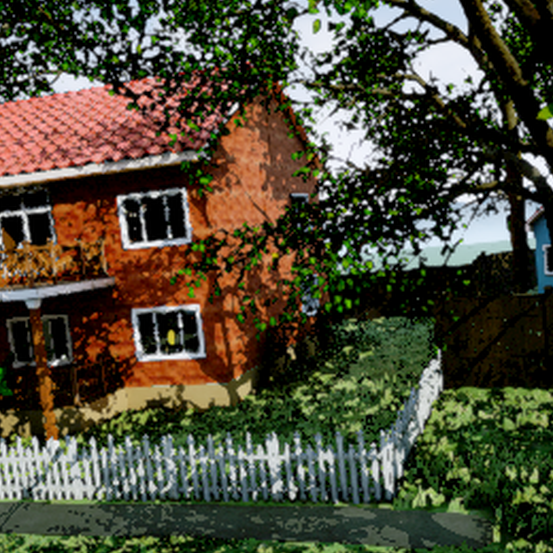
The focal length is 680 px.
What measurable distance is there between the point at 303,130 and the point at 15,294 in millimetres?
12359

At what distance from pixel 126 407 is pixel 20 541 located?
7.37 metres

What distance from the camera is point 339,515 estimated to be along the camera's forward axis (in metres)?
10.8

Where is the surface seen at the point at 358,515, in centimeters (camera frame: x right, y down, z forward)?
(135, 384, 1073)

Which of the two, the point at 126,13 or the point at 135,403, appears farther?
the point at 135,403

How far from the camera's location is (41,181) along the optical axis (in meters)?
19.0

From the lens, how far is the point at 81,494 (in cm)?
1313

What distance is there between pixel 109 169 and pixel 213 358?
548cm

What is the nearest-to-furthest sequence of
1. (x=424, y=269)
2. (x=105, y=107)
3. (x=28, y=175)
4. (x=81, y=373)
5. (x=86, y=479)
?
1. (x=86, y=479)
2. (x=424, y=269)
3. (x=81, y=373)
4. (x=28, y=175)
5. (x=105, y=107)

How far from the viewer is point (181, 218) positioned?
65.7 ft

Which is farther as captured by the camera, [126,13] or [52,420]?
[52,420]

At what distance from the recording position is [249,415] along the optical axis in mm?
16842

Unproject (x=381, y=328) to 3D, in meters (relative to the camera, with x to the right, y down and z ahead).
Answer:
(4.55, 2.23, 28.41)

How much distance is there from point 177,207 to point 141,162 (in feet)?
4.76

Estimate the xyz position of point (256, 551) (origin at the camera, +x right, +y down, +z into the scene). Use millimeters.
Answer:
(-257, 4054, 9991)

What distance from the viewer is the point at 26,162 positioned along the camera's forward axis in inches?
758

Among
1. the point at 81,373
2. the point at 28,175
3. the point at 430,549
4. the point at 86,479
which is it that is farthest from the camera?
the point at 28,175

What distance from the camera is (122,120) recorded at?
66.0ft

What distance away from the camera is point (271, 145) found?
73.2 feet

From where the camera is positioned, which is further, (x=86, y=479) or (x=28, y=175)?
(x=28, y=175)

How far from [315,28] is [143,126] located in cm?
1332

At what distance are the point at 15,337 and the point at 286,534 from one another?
13.3 m

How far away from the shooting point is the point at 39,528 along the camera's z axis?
12.0 metres
